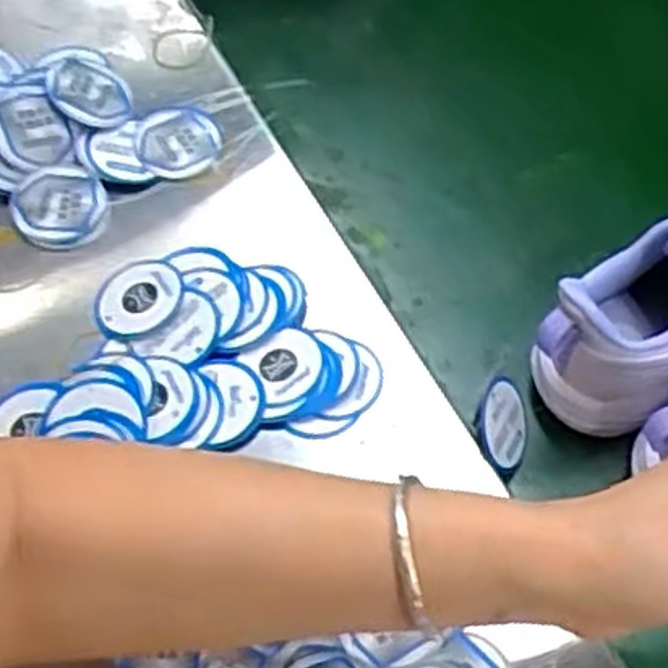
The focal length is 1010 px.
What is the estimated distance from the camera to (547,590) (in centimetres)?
34.7

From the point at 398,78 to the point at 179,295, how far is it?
0.220m

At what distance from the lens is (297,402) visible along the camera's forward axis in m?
0.515

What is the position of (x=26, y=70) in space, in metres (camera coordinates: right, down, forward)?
(-0.172, -0.151, 0.623)

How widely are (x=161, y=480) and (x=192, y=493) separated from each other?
0.013 m

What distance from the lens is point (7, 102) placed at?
23.03 inches

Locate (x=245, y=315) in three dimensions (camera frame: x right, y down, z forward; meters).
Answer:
(-0.043, -0.009, 0.539)

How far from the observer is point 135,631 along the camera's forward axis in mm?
377

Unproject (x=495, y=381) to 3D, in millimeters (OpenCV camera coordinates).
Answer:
(83, 25, 508)

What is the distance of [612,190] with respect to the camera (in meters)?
0.613

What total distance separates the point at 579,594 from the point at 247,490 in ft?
0.409

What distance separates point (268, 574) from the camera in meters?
0.361

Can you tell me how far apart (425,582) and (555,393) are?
0.181m

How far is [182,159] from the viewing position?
60.1 centimetres

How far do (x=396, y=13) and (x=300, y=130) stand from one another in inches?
4.78

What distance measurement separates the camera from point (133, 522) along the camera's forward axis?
365 millimetres

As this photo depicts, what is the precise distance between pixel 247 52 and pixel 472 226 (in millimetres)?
192

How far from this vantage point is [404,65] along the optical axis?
66.3 cm
